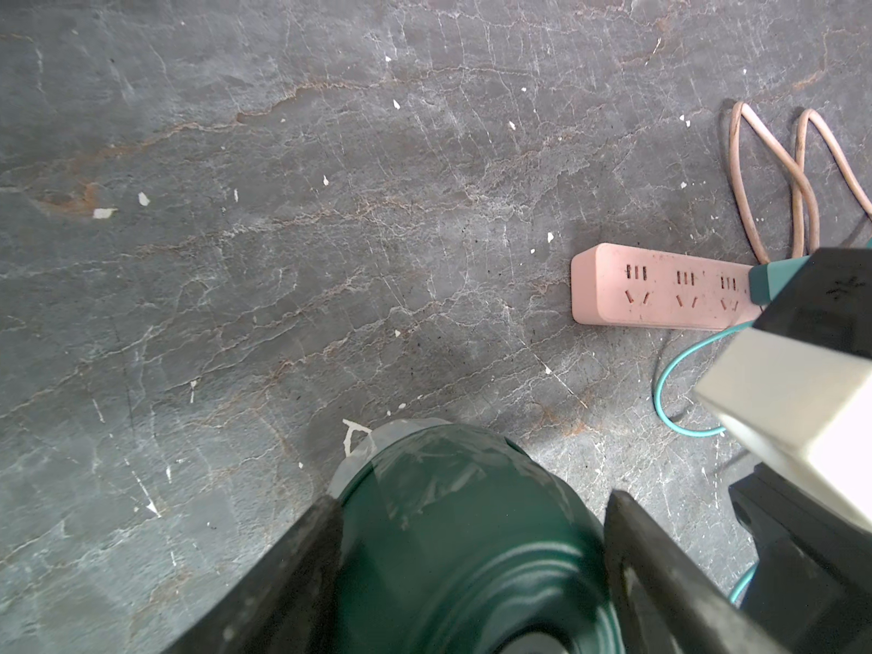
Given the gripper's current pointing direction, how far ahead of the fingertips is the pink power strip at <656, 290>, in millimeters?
143 millimetres
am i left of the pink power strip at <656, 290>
yep
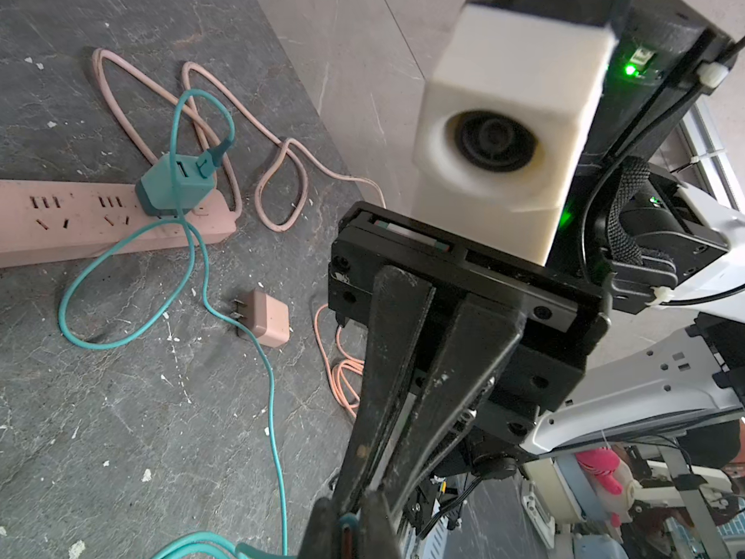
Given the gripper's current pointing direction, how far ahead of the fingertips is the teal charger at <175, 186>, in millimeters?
228 millimetres
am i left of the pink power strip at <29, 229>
nope
